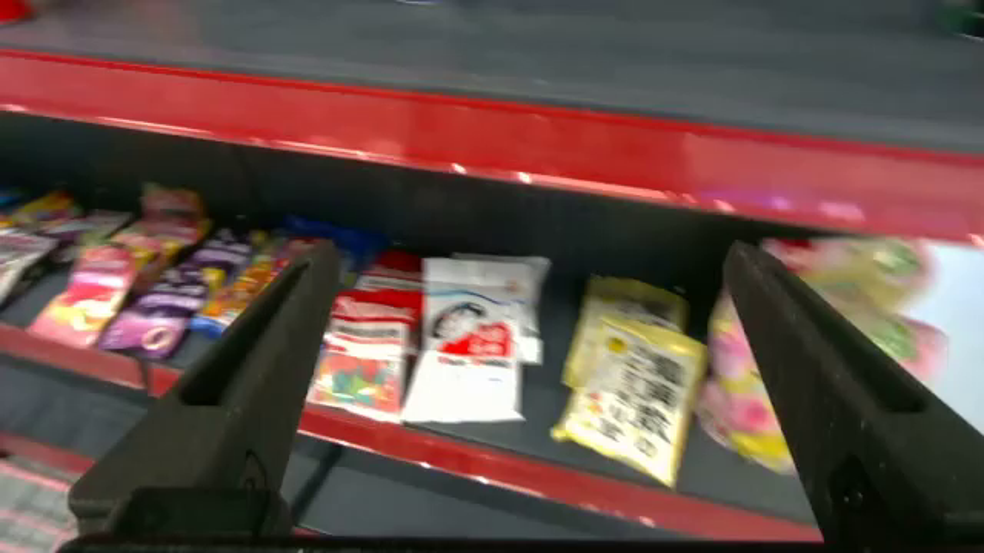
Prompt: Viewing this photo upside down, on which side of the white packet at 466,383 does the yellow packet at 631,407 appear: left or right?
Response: Left

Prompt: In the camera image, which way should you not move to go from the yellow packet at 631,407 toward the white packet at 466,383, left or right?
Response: Right

